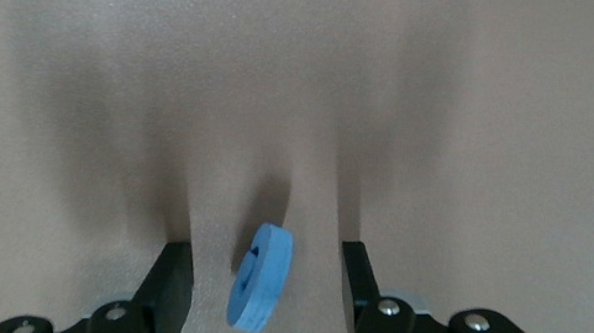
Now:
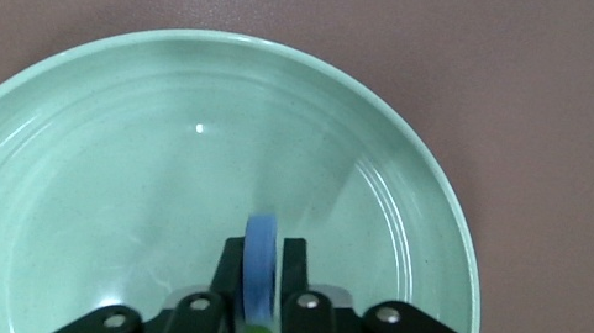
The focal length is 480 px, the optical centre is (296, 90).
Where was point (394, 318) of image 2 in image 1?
on the gripper
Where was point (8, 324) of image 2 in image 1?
out of view
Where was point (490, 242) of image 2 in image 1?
out of view
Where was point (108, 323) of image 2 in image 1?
on the gripper
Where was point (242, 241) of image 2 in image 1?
on the gripper
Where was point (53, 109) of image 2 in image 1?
out of view
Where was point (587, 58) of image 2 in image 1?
out of view
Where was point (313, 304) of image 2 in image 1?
on the gripper
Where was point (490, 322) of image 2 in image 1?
out of view
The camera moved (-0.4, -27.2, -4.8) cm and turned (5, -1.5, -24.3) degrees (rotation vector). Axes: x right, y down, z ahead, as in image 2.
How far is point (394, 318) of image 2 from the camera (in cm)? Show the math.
In image 1: it moves with the camera, so can't triangulate
Depth ≈ 10.7 cm
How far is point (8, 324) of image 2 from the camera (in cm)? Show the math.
In image 1: out of view, so can't triangulate
Depth ≈ 17.2 cm
